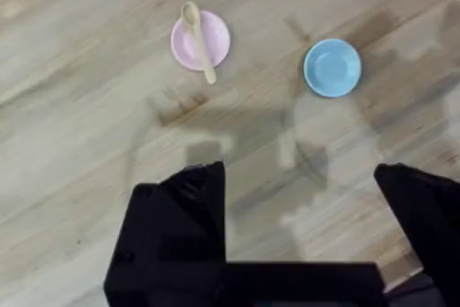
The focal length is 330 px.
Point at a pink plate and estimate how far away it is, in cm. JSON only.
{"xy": [215, 29], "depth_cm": 44.8}
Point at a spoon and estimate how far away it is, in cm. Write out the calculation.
Location: (190, 10)
Edges: (187, 2), (207, 81)
Apparent size = √((207 - 187)² + (81 - 2)²) = 81 px
Physical size ≈ 10.7 cm
Distance = focal length × physical size / apparent size = 330 × 10.7 / 81 = 43.6 cm
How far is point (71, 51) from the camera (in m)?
0.448
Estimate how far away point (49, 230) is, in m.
0.451
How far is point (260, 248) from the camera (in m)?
0.463
